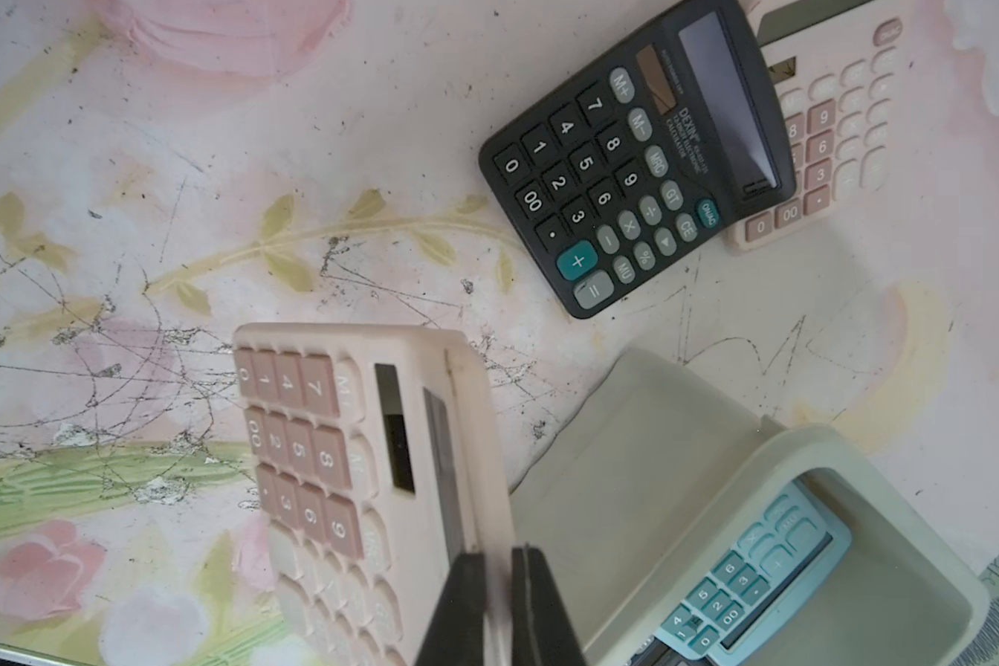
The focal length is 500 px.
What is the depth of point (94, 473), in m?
0.274
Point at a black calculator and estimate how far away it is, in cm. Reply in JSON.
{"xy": [648, 154], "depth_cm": 27.2}
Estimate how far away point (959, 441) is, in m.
0.464
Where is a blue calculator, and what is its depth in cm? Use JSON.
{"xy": [762, 579], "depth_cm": 30.5}
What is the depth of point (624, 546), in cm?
23.3
